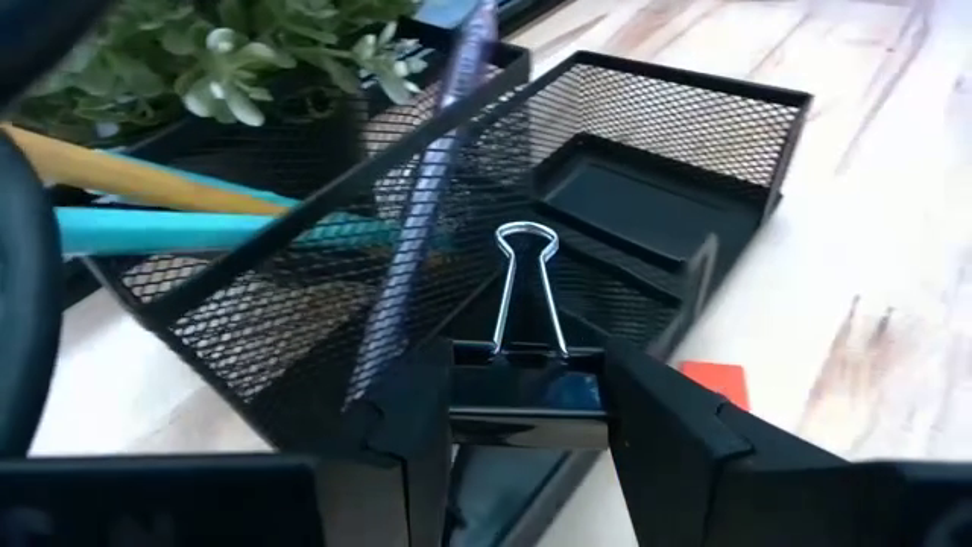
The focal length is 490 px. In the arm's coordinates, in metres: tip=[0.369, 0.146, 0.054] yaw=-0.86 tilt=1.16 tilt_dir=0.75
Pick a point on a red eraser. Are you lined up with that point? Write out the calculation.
Red eraser: pixel (720, 377)
Going straight down, the gripper lands at: (535, 364)
Offset right in the image ~ 0.062 m
Offset up in the image ~ 0.029 m (measured in the arm's xy plane; from this camera angle, the point appears below the landing spot)
Image right, in the arm's axes = (cos(yaw), sin(yaw)) = (cos(-0.86), sin(-0.86)) = (0.652, -0.758)
Image up, in the arm's axes = (-sin(yaw), cos(yaw)) = (0.758, 0.652)
Move = offset right * image right + offset up * image up = 0.062 * (0.652, -0.758) + 0.029 * (0.758, 0.652) = (0.062, -0.028) m
Target = tip + move = (0.369, 0.146) + (0.062, -0.028) = (0.431, 0.118) m
Distance to move = sqrt(0.062**2 + (-0.028)**2) = 0.068 m
Lined up (within 0.02 m)? 0.068 >= 0.02, so no
